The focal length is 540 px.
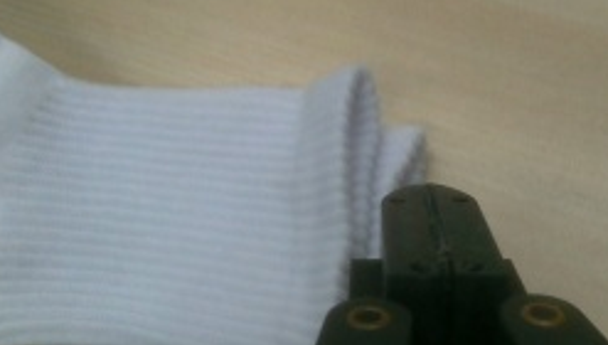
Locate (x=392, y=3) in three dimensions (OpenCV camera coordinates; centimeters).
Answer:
(2.6, -5.0, 15.7)

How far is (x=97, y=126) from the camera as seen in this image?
0.17 meters

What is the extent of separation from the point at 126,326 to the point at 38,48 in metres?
0.11

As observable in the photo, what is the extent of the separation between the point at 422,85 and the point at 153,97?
0.08 metres

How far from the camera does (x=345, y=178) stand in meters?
0.10

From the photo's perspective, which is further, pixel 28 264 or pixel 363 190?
pixel 28 264

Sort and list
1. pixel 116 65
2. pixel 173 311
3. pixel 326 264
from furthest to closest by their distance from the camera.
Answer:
pixel 116 65 → pixel 173 311 → pixel 326 264

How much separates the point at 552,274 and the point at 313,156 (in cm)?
6.6

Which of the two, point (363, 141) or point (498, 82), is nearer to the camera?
point (363, 141)

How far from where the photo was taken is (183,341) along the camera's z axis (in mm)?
119

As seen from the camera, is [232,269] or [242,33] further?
[242,33]

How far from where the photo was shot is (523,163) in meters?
0.13

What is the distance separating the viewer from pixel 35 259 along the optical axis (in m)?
0.16

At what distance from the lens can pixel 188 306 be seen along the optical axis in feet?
0.40

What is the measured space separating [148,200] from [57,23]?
0.275ft

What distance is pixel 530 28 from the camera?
141mm

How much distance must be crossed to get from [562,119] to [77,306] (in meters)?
0.14

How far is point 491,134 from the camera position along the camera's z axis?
136 mm

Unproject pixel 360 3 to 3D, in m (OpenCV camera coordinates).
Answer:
(0.017, -0.050, 0.161)

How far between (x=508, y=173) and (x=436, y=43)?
0.04m

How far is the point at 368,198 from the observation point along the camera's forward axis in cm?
10.5

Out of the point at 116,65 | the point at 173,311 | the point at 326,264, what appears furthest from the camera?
the point at 116,65

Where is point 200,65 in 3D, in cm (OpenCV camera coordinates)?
(-3.1, -3.3, 17.3)
